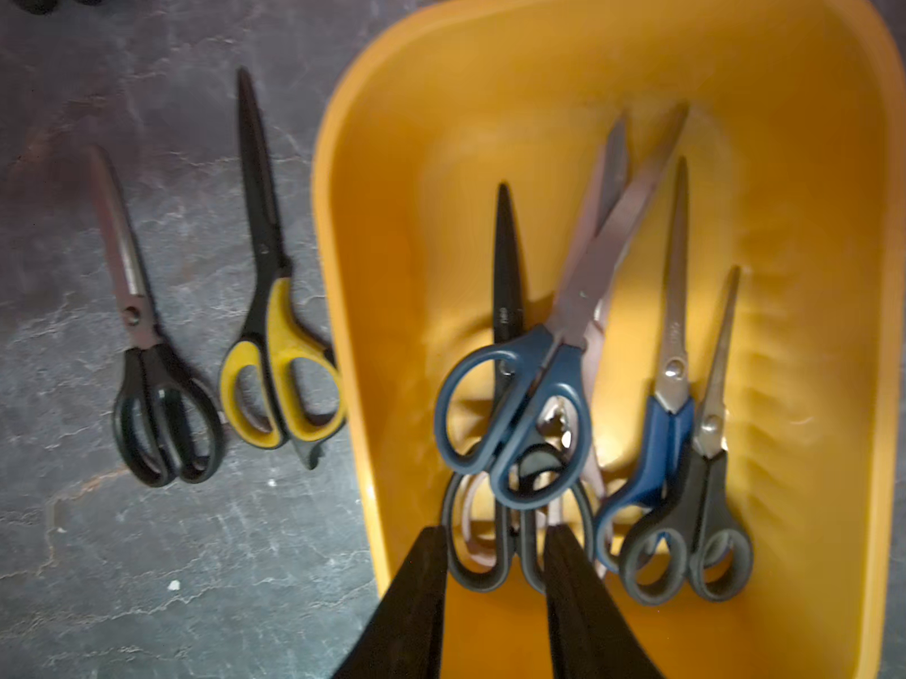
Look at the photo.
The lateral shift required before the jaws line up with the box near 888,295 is 107 mm to the right.
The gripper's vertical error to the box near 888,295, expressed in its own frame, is 51 mm up.
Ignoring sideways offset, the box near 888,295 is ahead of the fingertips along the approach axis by 35 mm.
